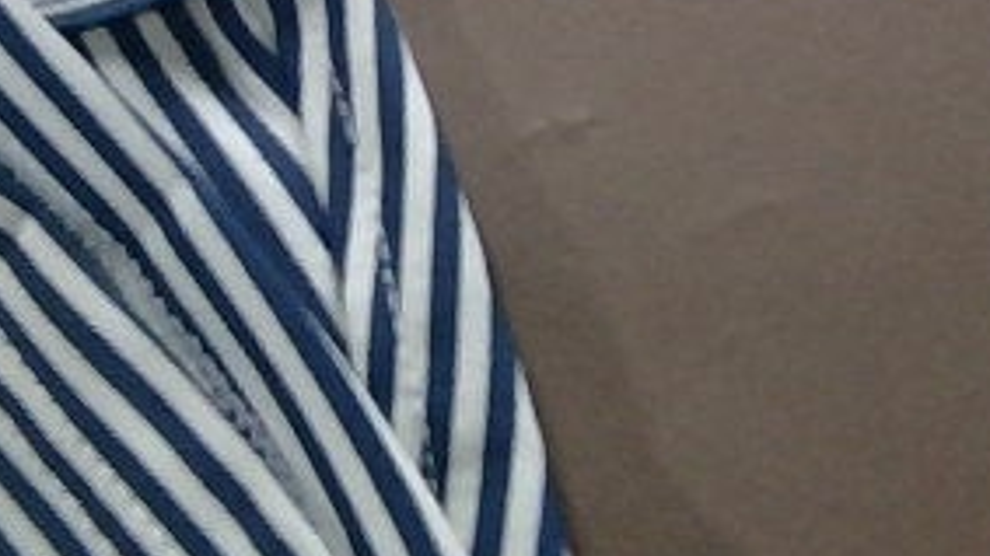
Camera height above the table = 0.17m
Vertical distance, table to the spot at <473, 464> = 0.00m
